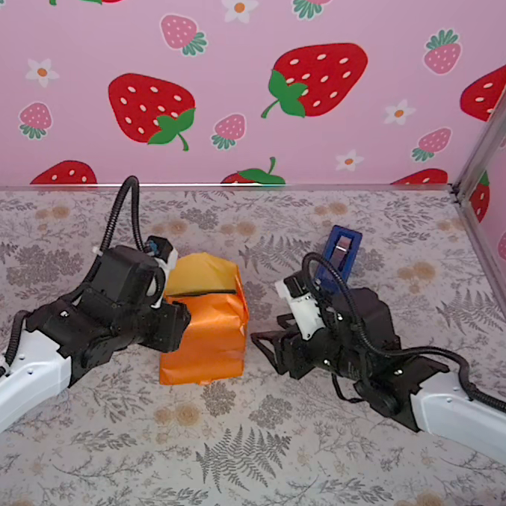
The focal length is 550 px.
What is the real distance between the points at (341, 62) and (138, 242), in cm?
60.0
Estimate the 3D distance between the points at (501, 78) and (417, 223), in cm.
32.2
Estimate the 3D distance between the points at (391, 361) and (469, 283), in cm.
50.9
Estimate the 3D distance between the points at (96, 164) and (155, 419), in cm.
59.4
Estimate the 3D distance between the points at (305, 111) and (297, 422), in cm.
61.8
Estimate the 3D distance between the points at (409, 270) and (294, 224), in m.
0.248
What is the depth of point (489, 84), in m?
1.078
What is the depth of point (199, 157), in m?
1.218
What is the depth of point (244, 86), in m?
1.087
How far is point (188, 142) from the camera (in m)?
1.193
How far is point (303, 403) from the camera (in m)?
0.919
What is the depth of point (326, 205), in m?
1.218
